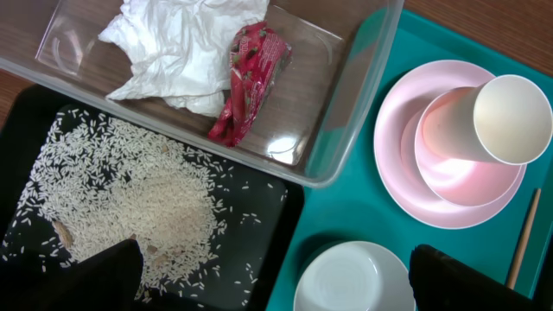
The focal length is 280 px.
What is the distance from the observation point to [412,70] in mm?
309

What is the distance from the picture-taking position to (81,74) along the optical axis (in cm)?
28.2

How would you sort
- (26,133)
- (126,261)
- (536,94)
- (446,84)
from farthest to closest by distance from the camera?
1. (446,84)
2. (26,133)
3. (536,94)
4. (126,261)

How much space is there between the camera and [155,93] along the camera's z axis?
10.27 inches

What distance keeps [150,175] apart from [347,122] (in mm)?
202

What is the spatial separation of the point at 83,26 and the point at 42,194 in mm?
175

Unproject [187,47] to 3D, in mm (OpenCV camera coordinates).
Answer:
(-84, -102, 261)

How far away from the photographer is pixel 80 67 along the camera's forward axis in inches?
11.11

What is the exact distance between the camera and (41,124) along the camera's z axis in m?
0.275

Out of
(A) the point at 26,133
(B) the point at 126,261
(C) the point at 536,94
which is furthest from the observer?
(A) the point at 26,133

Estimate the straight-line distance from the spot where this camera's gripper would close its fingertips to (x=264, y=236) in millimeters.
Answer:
213

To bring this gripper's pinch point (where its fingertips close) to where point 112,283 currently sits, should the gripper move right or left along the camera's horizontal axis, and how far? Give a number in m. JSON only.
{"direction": "left", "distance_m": 0.046}

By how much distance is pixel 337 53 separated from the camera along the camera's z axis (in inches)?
12.52

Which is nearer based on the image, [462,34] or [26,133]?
[26,133]

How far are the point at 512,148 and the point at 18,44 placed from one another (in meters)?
0.476

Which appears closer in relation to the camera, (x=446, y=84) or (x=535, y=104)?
(x=535, y=104)

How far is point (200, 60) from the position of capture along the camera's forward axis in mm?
266

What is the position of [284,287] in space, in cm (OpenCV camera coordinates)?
(0.8, 14.1, 30.2)

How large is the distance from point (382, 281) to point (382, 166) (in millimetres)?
127

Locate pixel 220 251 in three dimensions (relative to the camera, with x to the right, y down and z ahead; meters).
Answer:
(-0.060, 0.101, 0.295)

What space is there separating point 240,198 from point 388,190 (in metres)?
0.158

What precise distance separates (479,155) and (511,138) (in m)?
0.038

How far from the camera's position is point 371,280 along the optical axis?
1.017ft

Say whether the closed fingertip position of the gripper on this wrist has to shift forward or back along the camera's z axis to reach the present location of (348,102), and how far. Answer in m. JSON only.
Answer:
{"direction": "forward", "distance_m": 0.145}

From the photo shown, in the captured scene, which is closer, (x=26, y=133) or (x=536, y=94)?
(x=536, y=94)

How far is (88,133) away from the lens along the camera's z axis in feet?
0.921

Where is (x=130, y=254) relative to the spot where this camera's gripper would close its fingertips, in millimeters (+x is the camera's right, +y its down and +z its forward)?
(-45, -3, -8)
